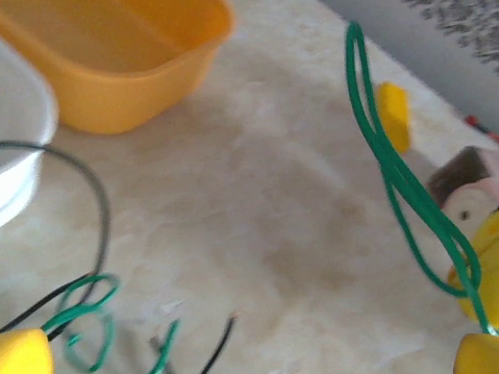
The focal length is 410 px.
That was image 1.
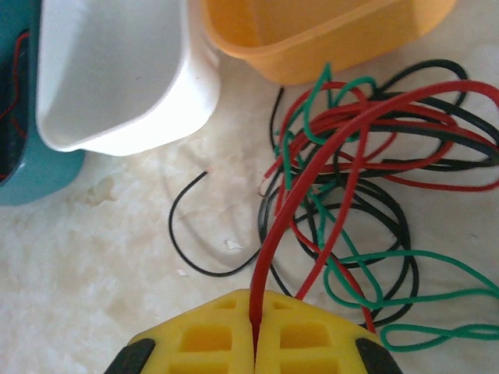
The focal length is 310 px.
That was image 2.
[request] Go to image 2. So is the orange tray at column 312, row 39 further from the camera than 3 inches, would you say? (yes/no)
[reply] Yes
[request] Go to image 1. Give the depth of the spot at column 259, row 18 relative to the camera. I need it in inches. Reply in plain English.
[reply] Looks like 18.3 inches.
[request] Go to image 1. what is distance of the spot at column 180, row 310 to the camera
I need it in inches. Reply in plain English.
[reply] It's 9.3 inches away.
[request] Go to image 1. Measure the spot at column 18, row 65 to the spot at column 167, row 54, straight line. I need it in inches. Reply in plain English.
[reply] ~6.5 inches
